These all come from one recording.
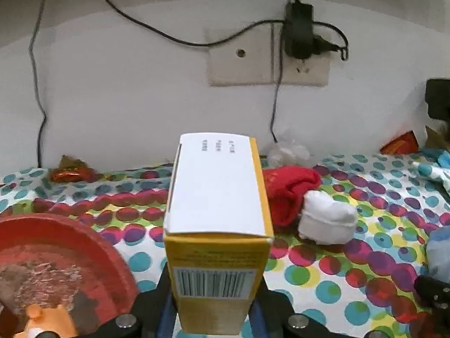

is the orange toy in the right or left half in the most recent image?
Left.
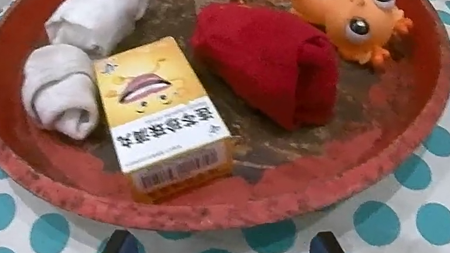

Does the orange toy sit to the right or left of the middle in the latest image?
Right.
